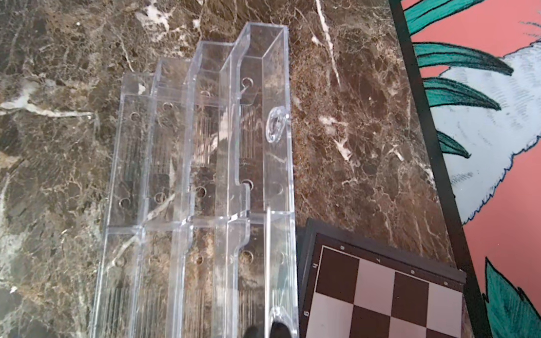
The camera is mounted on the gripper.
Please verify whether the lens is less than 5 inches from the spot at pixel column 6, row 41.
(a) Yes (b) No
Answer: b
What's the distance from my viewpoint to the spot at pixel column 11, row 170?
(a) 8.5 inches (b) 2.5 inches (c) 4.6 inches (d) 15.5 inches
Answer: a
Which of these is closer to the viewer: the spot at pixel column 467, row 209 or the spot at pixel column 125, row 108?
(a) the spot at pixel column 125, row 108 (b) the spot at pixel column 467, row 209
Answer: a
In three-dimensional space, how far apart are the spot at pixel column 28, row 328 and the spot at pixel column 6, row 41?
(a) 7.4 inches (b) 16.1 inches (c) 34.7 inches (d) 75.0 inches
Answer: a
